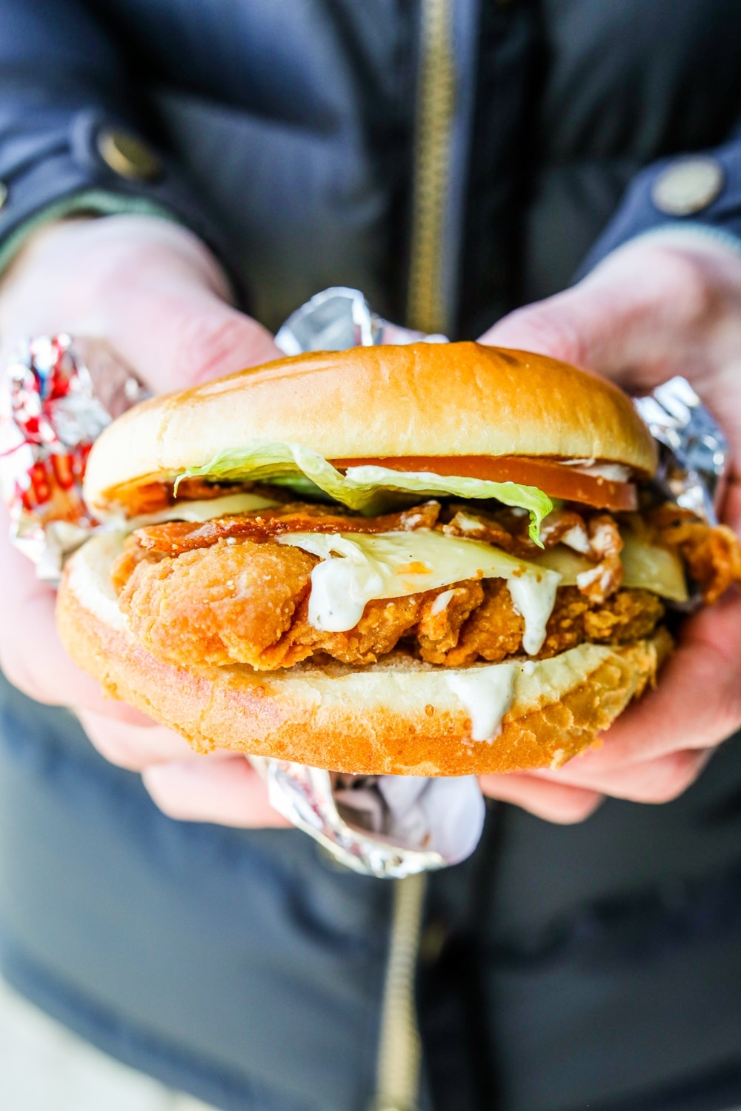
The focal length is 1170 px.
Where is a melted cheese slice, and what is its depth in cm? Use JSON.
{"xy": [416, 575], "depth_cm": 21.9}
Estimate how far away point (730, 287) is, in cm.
31.5
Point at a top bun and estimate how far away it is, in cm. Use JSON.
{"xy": [379, 415], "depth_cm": 21.3}
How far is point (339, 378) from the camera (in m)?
0.215
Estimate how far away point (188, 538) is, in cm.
22.8
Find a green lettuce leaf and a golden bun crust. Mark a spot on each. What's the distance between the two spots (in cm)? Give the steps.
Green lettuce leaf: pixel (359, 481), depth ~ 21.5 cm
Golden bun crust: pixel (350, 700), depth ~ 21.6 cm
Difference in the image plane ~ 4.0 cm
Depth difference = 21.6 - 21.5 = 0.1 cm
Distance = sqrt(difference in the image plane**2 + depth difference**2) = sqrt(4.0**2 + 0.1**2) = 4.0 cm
